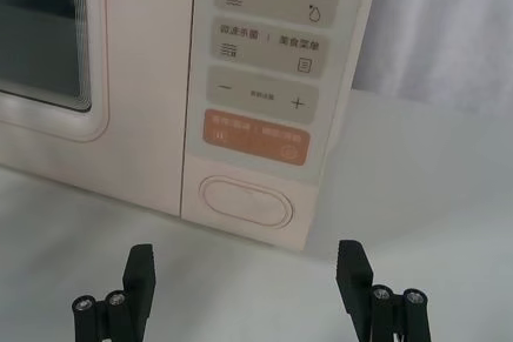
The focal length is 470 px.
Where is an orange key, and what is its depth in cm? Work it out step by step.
Position in the image: (255, 138)
Edges: (204, 125), (307, 149)
Span in the image = √((307 - 204)² + (149 - 125)²) = 106 px
Physical span ≈ 5.8 cm
Distance from the camera = focal length · physical span / span in the image = 470 · 5.8 / 106 = 25.7 cm
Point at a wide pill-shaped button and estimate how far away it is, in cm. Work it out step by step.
Position in the image: (248, 201)
Edges: (199, 189), (292, 215)
Span in the image = √((292 - 199)² + (215 - 189)²) = 97 px
Physical span ≈ 5.7 cm
Distance from the camera = focal length · physical span / span in the image = 470 · 5.7 / 97 = 27.6 cm
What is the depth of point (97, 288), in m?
0.263
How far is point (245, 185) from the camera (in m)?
0.269
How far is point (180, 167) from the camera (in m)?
0.278
